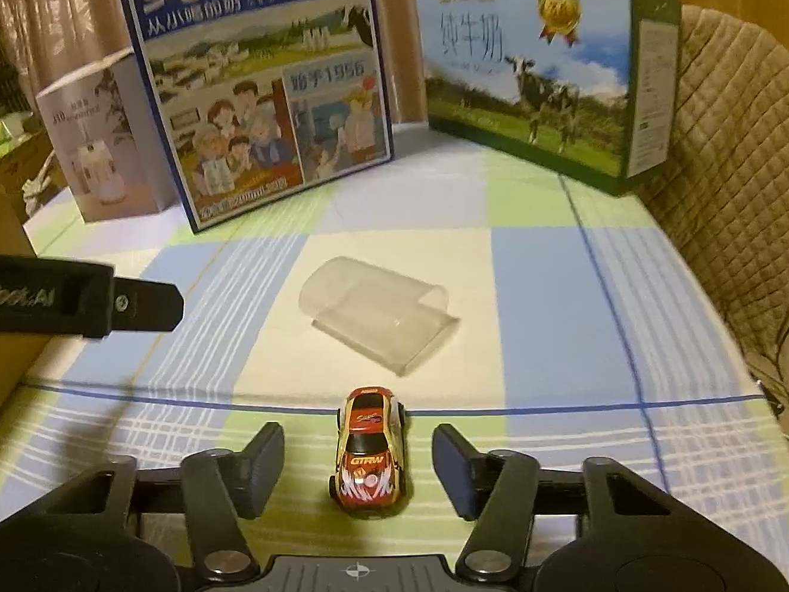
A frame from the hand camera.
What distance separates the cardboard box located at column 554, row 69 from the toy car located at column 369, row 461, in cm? 36.8 centimetres.
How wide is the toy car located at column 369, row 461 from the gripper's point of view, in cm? 3.0 centimetres.
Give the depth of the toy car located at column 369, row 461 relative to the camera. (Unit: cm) 17.9 centimetres.
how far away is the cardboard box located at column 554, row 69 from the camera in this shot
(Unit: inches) 12.8 inches.
